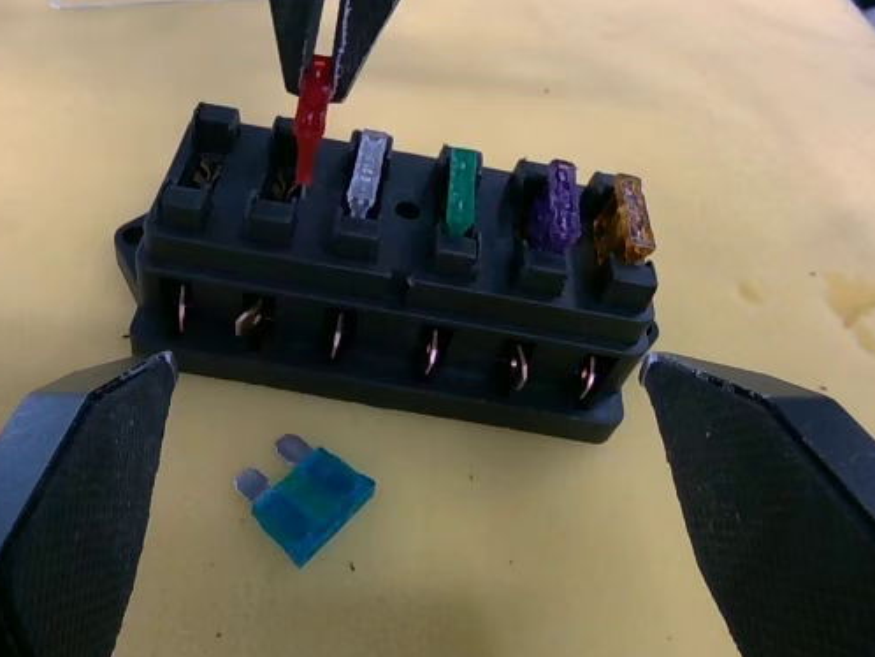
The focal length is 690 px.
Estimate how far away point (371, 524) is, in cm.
12.3
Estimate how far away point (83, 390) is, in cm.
7.6
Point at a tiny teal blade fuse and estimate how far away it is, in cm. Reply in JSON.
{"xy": [303, 506], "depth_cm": 11.8}
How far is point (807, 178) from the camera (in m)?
0.20
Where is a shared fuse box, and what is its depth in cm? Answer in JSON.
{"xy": [448, 285], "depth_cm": 12.0}
